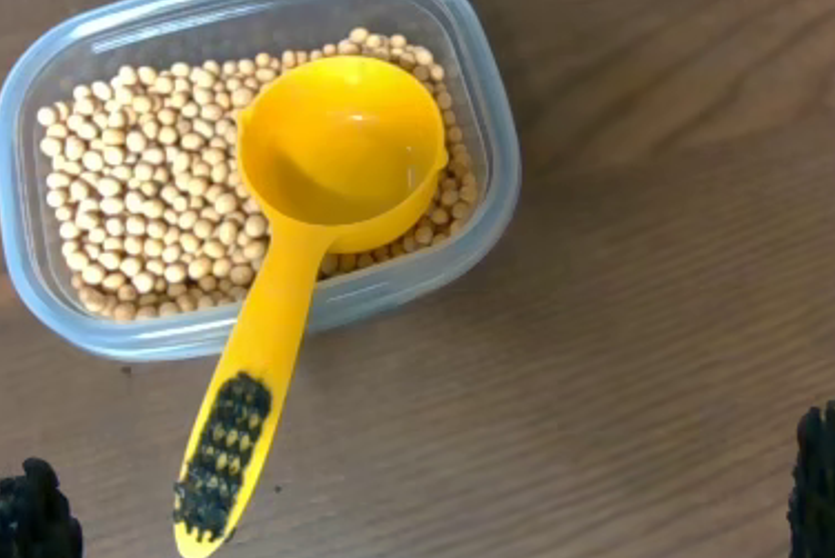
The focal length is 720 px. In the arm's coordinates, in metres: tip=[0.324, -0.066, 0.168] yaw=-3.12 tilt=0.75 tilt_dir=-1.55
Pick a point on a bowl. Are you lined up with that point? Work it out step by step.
Bowl: pixel (289, 5)
Spot straight below the gripper: (407, 507)
Gap right in the picture ≈ -0.042 m
Gap up in the picture ≈ 0.163 m
Picture right, in the arm's axes = (cos(yaw), sin(yaw)) = (cos(-3.12), sin(-3.12)) = (-1.000, -0.022)
Picture up, in the arm's axes = (-sin(yaw), cos(yaw)) = (0.022, -1.000)
Move = gap right × picture right + gap up × picture up = -0.042 × (-1.000, -0.022) + 0.163 × (0.022, -1.000) = (0.046, -0.162) m
New position = tip + move = (0.324, -0.066) + (0.046, -0.162) = (0.370, -0.228) m
Distance to move = √(0.046² + (-0.162)²) = 0.168 m
Lined up (within 0.02 m)? 0.168 ≥ 0.02, so no
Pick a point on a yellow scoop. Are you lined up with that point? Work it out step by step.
Yellow scoop: pixel (343, 158)
Spot straight below the gripper: (407, 507)
Gap right in the picture ≈ -0.024 m
Gap up in the picture ≈ 0.112 m
Picture right, in the arm's axes = (cos(yaw), sin(yaw)) = (cos(-3.12), sin(-3.12)) = (-1.000, -0.022)
Picture up, in the arm's axes = (-sin(yaw), cos(yaw)) = (0.022, -1.000)
Move = gap right × picture right + gap up × picture up = -0.024 × (-1.000, -0.022) + 0.112 × (0.022, -1.000) = (0.026, -0.111) m
New position = tip + move = (0.324, -0.066) + (0.026, -0.111) = (0.350, -0.177) m
Distance to move = √(0.026² + (-0.111)²) = 0.114 m
Lined up (within 0.02 m)? 0.114 ≥ 0.02, so no
